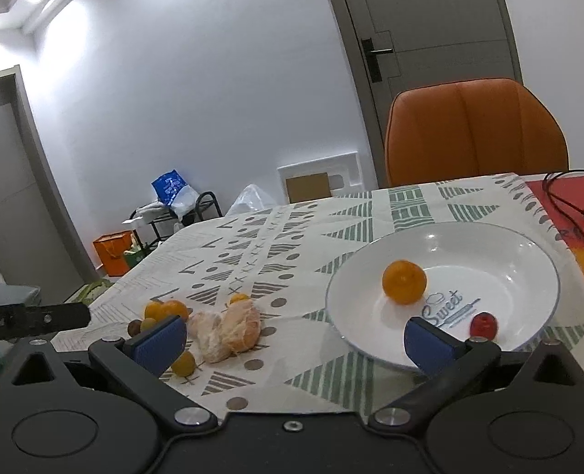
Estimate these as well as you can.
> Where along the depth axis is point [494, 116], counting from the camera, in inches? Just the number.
27.3
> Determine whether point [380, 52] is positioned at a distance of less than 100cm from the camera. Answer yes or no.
No.
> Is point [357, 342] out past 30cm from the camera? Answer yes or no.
No.
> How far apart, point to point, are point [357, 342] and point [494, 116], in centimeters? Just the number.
73.8
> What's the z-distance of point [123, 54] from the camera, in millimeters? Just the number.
1811
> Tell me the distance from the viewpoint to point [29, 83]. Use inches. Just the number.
76.9
